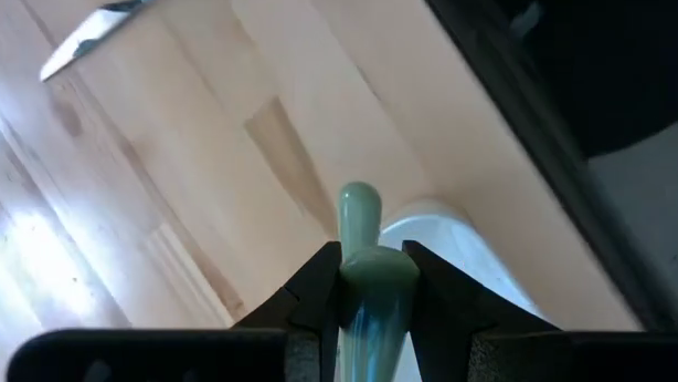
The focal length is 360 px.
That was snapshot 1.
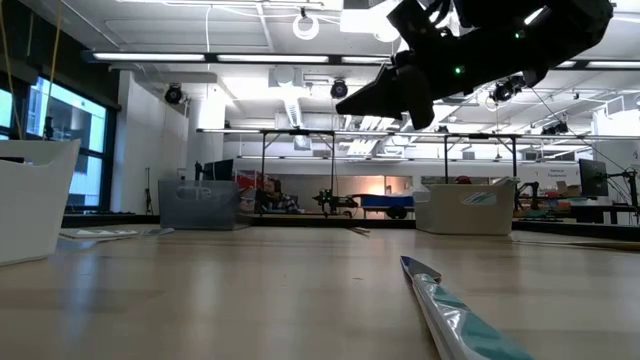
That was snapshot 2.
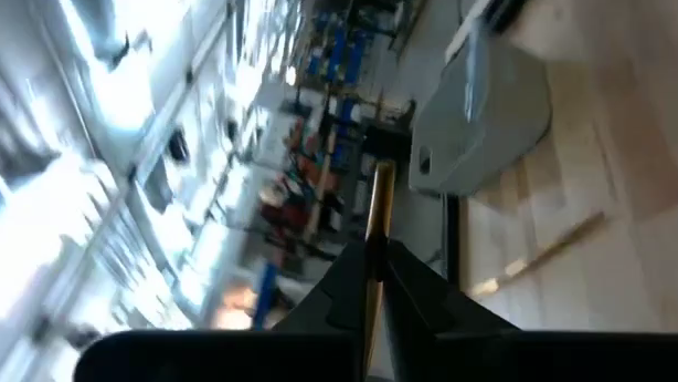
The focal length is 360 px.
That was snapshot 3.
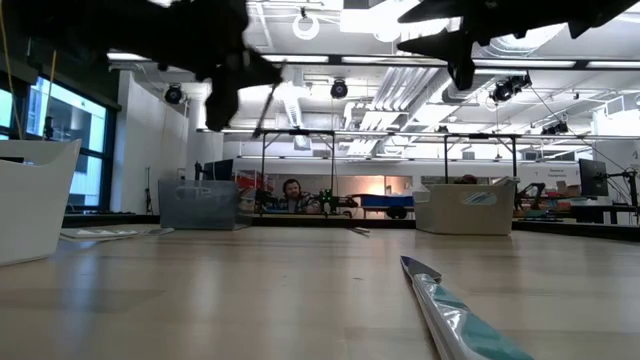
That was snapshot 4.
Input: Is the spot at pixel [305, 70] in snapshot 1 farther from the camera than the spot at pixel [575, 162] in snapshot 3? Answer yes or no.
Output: no
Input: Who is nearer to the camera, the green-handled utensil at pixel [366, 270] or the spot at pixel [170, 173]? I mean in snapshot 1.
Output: green-handled utensil at pixel [366, 270]
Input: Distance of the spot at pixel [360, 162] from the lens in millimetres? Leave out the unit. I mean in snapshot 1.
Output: 215
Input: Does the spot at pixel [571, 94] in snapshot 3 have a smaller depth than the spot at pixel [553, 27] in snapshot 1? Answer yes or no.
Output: no
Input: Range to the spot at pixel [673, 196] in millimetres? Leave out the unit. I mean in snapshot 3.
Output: 229
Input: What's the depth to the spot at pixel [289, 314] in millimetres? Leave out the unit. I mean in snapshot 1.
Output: 63
